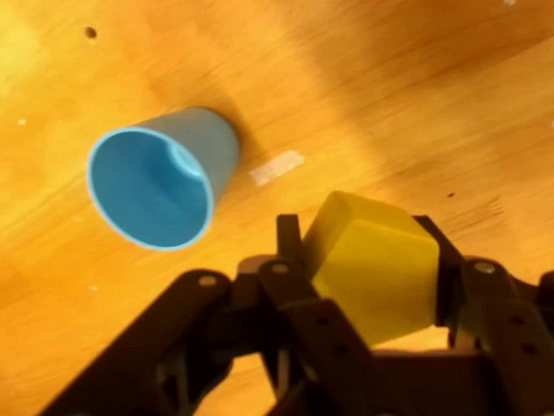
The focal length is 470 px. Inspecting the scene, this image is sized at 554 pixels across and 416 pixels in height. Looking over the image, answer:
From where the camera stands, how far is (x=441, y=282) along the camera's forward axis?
137 mm

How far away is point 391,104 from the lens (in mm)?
302

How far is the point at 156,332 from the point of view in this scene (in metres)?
0.098

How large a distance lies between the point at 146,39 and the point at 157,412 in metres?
0.296

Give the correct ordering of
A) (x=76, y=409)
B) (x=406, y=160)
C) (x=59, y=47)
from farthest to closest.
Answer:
(x=59, y=47), (x=406, y=160), (x=76, y=409)

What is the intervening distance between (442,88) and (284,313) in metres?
0.235

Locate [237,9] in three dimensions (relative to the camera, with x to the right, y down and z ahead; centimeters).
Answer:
(-2.5, -12.6, 30.0)

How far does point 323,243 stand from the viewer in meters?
0.143

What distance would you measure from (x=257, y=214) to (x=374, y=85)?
13.1cm

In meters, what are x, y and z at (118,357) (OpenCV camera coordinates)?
(-0.030, 0.029, 0.090)

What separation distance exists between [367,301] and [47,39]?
32.1 centimetres

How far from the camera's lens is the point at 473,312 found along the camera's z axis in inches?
4.15

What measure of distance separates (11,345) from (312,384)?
0.552m

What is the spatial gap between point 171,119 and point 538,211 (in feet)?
0.798

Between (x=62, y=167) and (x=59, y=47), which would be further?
(x=62, y=167)

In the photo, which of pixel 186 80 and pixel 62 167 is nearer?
pixel 186 80

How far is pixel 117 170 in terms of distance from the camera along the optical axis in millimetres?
312

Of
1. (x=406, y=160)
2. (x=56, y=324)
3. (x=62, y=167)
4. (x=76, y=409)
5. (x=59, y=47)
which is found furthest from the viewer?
(x=56, y=324)

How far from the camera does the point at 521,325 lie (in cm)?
9.5

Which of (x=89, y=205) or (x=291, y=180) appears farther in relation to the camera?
(x=89, y=205)

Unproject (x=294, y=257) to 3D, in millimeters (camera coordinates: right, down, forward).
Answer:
(5, 14, 134)

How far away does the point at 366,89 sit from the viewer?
0.302 meters

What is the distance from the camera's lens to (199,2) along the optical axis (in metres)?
0.305
